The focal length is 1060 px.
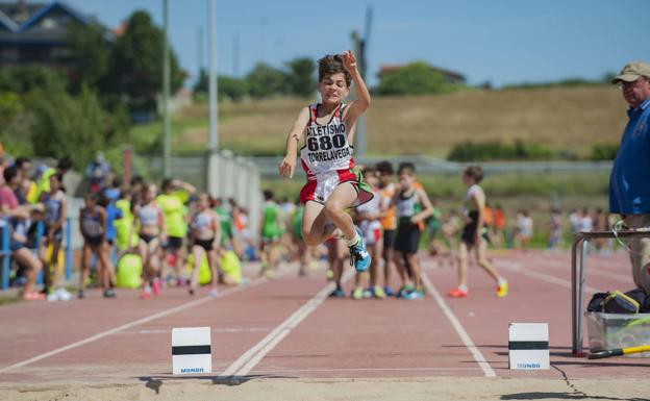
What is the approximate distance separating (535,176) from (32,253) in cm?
5262

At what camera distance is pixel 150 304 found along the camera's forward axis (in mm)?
16688

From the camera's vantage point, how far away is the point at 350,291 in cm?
1977

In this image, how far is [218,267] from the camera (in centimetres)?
2225

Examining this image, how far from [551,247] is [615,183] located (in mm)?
37857

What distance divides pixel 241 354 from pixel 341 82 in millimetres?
2903

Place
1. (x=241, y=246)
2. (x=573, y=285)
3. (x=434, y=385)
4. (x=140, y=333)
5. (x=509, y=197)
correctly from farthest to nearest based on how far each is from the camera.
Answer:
(x=509, y=197)
(x=241, y=246)
(x=140, y=333)
(x=573, y=285)
(x=434, y=385)

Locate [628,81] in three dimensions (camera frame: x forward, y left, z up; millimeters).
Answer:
(8750, -2510, 982)

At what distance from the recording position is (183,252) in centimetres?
2591

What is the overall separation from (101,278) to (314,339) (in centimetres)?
931

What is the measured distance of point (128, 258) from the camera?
20922 mm

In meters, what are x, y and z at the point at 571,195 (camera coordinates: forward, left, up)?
(62.72, -14.60, 0.31)

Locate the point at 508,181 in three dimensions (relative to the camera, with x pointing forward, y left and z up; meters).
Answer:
(66.56, -11.56, 1.18)

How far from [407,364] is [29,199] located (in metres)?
12.0

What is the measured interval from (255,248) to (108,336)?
27.6 m

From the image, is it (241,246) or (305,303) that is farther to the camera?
(241,246)

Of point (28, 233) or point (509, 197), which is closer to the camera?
point (28, 233)

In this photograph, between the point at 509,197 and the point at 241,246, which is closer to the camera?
the point at 241,246

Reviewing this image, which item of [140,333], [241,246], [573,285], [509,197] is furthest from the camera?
[509,197]

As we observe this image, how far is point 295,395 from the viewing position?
7.60 meters

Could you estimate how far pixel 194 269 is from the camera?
59.6ft

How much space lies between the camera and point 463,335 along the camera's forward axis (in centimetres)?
1148

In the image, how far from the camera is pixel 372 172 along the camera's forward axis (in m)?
17.2
